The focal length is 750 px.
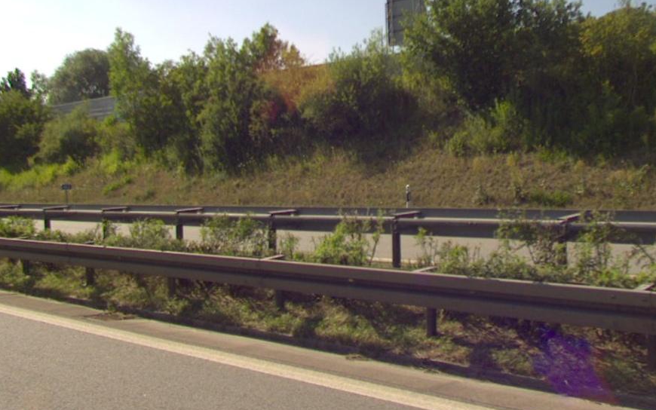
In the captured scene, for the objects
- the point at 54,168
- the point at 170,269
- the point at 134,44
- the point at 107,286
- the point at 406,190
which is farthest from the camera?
the point at 54,168

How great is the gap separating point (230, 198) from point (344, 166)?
218 inches

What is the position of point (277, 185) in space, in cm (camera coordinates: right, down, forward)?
(-226, -88, 3348)

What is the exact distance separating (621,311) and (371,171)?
25424mm

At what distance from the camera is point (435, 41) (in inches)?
1110

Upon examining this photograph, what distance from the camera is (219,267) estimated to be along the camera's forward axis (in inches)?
322

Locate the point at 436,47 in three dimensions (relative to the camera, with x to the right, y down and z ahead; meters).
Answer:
(4.35, -6.14, 29.96)

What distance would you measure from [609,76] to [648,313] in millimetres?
22358

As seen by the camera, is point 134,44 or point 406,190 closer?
point 406,190

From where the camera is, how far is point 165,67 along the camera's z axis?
147ft

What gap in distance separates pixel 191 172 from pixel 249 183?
524 cm

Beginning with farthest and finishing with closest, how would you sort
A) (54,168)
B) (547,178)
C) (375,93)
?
(54,168), (375,93), (547,178)

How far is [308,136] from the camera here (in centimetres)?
3574

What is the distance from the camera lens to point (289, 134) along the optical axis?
35570 mm

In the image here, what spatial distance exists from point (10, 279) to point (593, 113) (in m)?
20.0

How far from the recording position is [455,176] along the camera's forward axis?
2727cm

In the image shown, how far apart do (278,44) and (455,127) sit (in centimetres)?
1334

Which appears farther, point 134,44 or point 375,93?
point 134,44

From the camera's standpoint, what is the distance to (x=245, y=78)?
38.0 m

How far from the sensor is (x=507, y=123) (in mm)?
26918

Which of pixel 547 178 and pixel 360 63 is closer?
pixel 547 178

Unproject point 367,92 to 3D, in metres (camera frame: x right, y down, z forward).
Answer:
(1.75, -4.81, 32.77)

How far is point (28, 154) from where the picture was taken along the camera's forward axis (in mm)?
57180
